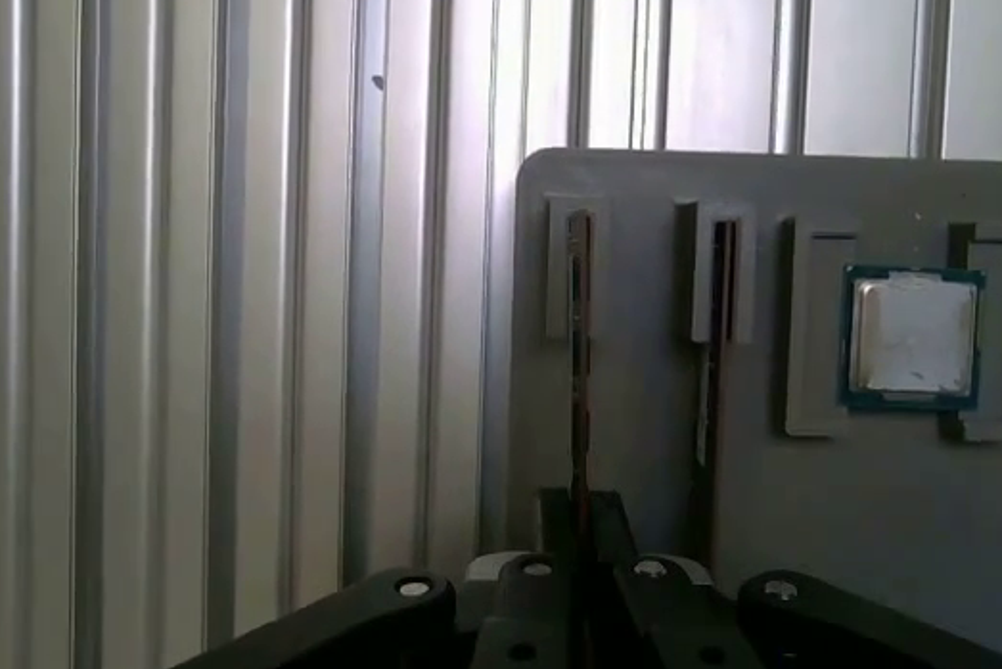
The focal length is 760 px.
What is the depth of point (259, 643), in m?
0.090
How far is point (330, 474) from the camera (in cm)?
21.7
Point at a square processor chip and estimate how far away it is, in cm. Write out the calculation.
Pixel: (910, 357)
Endpoints: (908, 409), (914, 269)
Span in pixels = √((914 - 908)² + (409 - 269)²) = 140 px
Actual span ≈ 3.7 cm
Depth = focal length · actual span / span in pixels = 760 · 3.7 / 140 = 20.1 cm
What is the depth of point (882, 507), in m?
0.208
